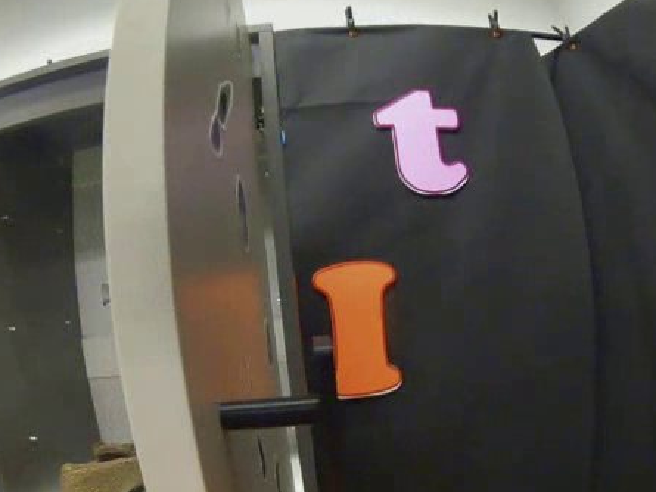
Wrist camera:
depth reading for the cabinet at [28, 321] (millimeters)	561
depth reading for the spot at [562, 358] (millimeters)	875
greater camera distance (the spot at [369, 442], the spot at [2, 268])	spot at [369, 442]
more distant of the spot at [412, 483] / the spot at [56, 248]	spot at [412, 483]
